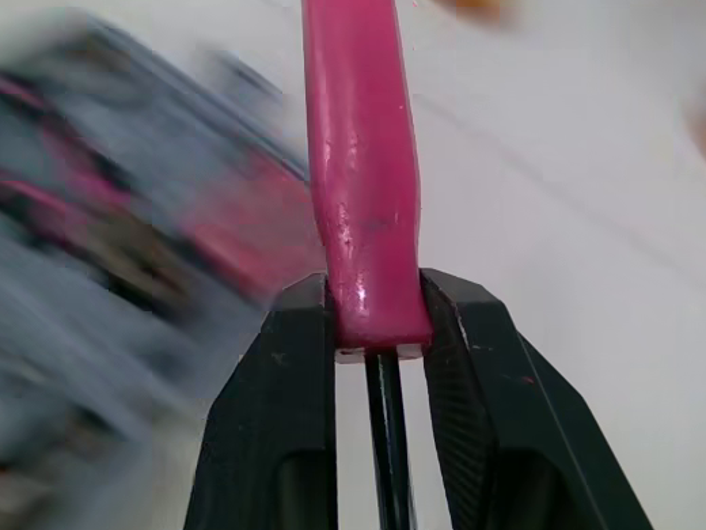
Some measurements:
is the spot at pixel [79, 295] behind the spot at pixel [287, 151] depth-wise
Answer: no
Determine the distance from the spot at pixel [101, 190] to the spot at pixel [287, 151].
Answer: The distance is about 3.4 in.
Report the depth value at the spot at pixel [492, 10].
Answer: I'd say 15.7 in.
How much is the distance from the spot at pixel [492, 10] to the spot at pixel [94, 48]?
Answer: Roughly 11.2 in.
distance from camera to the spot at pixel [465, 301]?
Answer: Roughly 3.2 in from the viewpoint.
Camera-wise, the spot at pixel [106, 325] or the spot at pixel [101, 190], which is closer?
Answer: The closer one is the spot at pixel [106, 325].
